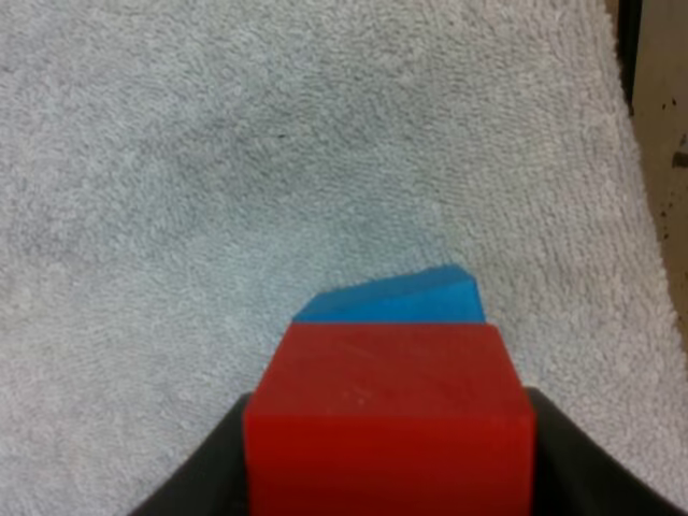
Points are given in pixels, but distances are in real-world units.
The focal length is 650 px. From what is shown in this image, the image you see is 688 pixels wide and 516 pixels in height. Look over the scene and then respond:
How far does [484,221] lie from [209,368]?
8.7 cm

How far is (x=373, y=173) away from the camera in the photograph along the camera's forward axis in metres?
0.176

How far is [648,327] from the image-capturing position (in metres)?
0.176

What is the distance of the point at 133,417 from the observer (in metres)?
0.188

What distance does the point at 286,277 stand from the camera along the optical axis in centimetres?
18.1

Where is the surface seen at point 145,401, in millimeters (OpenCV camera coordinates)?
(-59, 38, 187)

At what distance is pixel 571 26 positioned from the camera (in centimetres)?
16.7

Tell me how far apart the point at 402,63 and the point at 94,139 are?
0.085 m

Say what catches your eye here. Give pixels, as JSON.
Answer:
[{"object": "blue cube", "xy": [400, 302]}, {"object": "red cube", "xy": [389, 413]}]

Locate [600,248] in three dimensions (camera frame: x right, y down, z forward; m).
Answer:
(0.066, -0.005, 0.174)

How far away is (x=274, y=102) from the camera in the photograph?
17.4 cm

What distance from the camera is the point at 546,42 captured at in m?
0.168

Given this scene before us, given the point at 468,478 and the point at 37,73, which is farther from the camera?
the point at 37,73

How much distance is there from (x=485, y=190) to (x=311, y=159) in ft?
0.156

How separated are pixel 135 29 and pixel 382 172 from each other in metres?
0.074

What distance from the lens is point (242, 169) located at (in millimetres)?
177

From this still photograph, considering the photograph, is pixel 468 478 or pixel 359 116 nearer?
pixel 468 478
